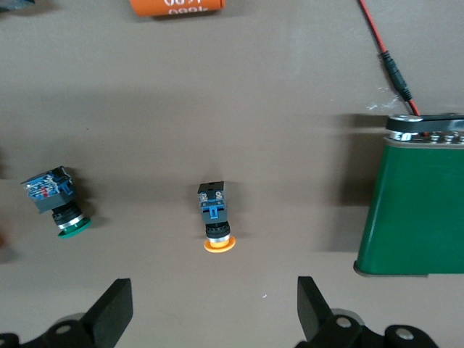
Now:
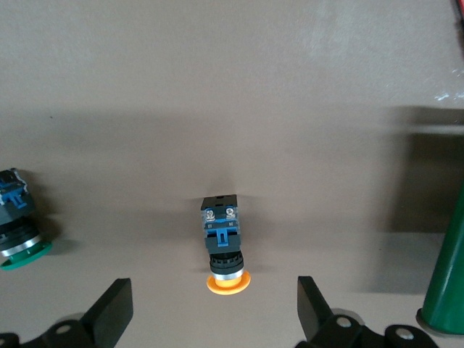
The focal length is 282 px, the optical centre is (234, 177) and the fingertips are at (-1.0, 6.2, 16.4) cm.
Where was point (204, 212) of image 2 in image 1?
[199, 195]
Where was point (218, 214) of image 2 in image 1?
[210, 196]
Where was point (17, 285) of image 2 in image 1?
[66, 250]
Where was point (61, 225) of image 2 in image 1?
[96, 206]
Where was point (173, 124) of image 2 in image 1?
[175, 131]
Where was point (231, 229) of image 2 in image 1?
[219, 206]
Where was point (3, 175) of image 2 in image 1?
[56, 172]
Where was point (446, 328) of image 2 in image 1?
[371, 271]
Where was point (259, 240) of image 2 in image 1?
[242, 213]
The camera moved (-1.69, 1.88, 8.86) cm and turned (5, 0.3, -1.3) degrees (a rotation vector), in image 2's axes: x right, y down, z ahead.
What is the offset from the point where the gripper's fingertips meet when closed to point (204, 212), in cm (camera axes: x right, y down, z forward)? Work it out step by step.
In image 1: (199, 195)
Lens distortion: small
With the camera's turn undone = (199, 195) rotated by (-5, -0.3, 1.3) degrees = (196, 219)
Disparity in x = 196 − 204 = -8 px, too small to triangulate
Depth ≈ 22.3 cm
Right of the camera = (x − centre x) × depth / focal length = (204 − 234) × 22.3 / 282 = -2.4 cm
Down from the camera = (y − centre y) × depth / focal length = (212 − 177) × 22.3 / 282 = 2.8 cm
Offset = (right, down, depth) − fingertips = (-2.4, 2.8, 22.3) − (-1.0, 6.2, 16.4) = (-1.4, -3.4, 5.9) cm
Would the fingertips close on that exact spot? no
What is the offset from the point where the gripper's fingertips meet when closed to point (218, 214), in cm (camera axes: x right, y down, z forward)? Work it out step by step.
In image 1: (210, 196)
Lens distortion: small, but the shift is too small to rely on once the turn is undone
Depth ≈ 22.3 cm
Right of the camera = (x − centre x) × depth / focal length = (218 − 234) × 22.3 / 282 = -1.3 cm
Down from the camera = (y − centre y) × depth / focal length = (214 − 177) × 22.3 / 282 = 2.9 cm
Offset = (right, down, depth) − fingertips = (-1.3, 2.9, 22.3) − (-1.0, 6.2, 16.4) = (-0.3, -3.3, 5.9) cm
Would the fingertips close on that exact spot? no
